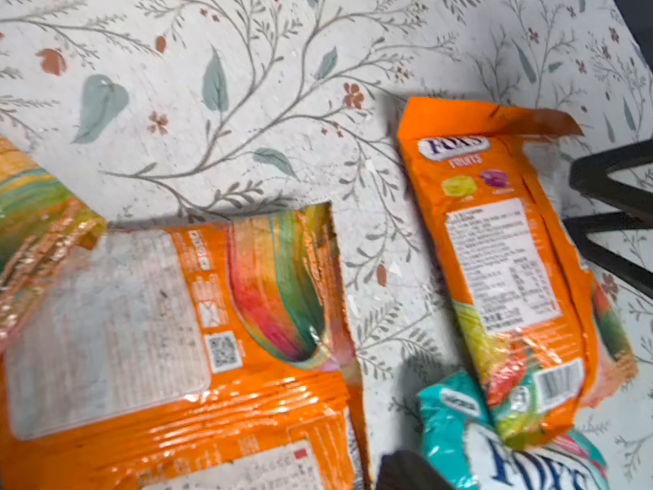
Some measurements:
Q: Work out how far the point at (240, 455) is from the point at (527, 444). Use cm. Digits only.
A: 15.7
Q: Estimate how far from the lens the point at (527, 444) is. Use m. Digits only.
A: 0.269
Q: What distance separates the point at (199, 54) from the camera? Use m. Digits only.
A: 0.220
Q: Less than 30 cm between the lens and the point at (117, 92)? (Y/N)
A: Y
